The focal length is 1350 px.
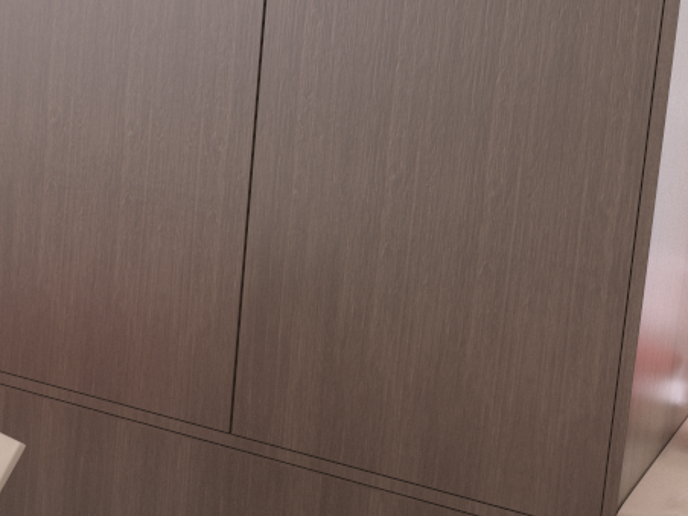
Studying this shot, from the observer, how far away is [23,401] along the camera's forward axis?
2.66 metres

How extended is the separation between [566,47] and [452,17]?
20 centimetres

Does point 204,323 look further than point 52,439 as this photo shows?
No

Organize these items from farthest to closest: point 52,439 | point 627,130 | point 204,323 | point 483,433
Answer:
point 52,439, point 204,323, point 483,433, point 627,130

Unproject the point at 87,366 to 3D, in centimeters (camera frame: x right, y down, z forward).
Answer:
(-48, 20, 258)

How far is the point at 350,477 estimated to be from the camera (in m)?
2.37

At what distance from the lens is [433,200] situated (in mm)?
2212

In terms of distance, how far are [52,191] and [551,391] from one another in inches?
40.0

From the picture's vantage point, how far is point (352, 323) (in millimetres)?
2315

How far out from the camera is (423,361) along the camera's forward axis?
2269 mm

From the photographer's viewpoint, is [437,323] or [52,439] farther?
[52,439]

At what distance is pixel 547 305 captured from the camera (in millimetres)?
2157

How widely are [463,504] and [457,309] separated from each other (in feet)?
1.08

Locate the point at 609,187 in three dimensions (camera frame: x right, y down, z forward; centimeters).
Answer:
(41, -11, 208)

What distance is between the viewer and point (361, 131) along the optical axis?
2.25 meters

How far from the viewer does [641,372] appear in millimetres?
2165

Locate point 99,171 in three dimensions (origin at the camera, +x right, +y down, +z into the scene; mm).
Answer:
(-452, -161, 2493)

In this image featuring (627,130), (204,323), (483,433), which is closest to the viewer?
(627,130)

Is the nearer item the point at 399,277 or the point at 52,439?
the point at 399,277

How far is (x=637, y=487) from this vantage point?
88.8 inches

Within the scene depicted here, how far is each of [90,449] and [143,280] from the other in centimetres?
36

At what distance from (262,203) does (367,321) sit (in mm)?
277

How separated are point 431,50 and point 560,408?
0.61m
